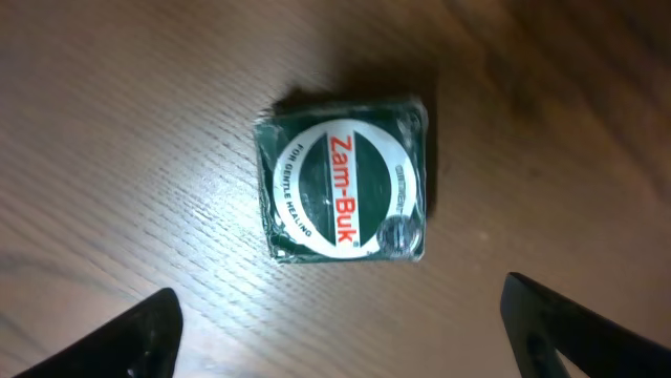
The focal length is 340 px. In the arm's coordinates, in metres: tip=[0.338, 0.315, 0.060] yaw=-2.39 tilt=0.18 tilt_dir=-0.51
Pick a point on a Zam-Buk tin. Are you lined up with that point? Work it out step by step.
Zam-Buk tin: at (343, 181)
Where the gripper would land: (338, 251)
Error right in the image ≈ 0.002 m
Error up in the image ≈ 0.028 m
Image right, in the arm's axes = (cos(yaw), sin(yaw)) = (cos(-2.39), sin(-2.39)) = (-0.731, -0.683)
Image up, in the arm's axes = (-sin(yaw), cos(yaw)) = (0.683, -0.731)
Move = error right * image right + error up * image up = 0.002 * (-0.731, -0.683) + 0.028 * (0.683, -0.731) = (0.018, -0.022) m
New position = tip + move = (0.338, 0.315) + (0.018, -0.022) = (0.356, 0.293) m
Distance to move = sqrt(0.018^2 + (-0.022)^2) = 0.028 m
Lined up (within 0.02 m)? 0.028 >= 0.02, so no
